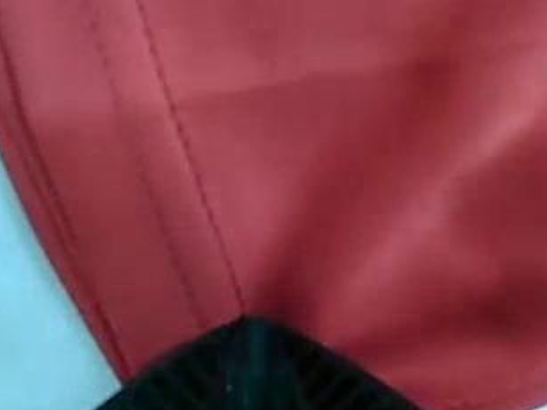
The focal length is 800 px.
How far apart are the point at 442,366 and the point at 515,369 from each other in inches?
0.49

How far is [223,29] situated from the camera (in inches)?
4.52

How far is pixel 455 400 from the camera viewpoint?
13.3 cm

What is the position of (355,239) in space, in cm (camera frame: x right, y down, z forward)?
(1.3, 0.5, 12.4)

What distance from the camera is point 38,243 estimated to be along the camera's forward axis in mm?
122

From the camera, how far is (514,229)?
128mm

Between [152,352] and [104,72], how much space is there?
44mm

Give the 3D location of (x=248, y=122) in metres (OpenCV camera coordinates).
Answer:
(-0.004, -0.012, 0.119)

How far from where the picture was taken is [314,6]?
0.116 m

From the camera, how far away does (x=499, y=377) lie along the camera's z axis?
13.3 cm

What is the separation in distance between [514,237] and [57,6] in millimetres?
77

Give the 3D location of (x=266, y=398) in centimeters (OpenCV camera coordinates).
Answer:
(-0.1, 2.9, 12.2)

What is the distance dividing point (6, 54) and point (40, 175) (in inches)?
0.68

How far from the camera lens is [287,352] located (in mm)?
119

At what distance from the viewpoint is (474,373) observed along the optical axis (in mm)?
133

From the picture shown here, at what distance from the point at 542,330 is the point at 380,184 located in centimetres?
3.9

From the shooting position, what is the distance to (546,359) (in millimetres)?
133

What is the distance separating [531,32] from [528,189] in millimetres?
24
